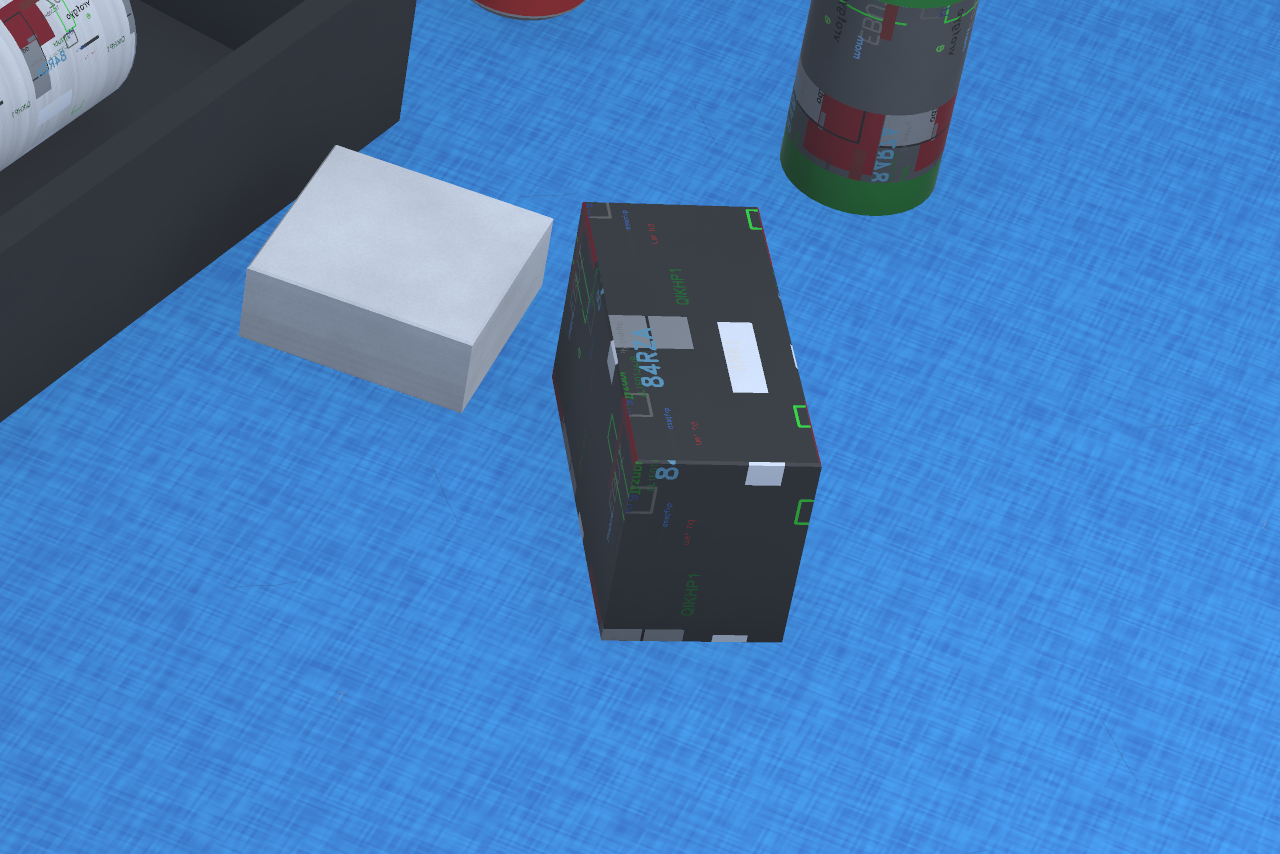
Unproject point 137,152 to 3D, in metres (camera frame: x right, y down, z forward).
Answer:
(-0.163, -0.089, 1.579)

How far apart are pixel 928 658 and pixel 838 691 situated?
0.036 m

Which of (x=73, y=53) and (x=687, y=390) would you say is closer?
(x=687, y=390)

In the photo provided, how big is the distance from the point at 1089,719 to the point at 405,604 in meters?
0.221

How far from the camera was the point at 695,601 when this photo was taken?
153.9cm

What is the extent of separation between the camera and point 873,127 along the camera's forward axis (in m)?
1.709

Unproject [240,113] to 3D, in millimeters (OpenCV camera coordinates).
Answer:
(-134, -105, 1627)

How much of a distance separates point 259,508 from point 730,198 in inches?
9.77

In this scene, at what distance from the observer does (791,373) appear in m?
1.539

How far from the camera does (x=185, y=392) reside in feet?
5.273

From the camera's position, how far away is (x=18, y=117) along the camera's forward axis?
163.1 centimetres

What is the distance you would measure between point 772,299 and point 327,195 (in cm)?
17.4

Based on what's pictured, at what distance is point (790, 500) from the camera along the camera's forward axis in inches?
59.65

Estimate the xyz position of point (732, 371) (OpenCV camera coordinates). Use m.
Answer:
(0.029, -0.018, 1.535)

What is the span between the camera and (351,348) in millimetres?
1618

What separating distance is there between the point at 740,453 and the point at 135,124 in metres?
0.239

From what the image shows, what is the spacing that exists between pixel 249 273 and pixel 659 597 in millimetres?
189

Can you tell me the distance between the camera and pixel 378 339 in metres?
1.612

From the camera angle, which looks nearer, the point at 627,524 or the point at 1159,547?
the point at 627,524

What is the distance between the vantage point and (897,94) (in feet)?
5.576
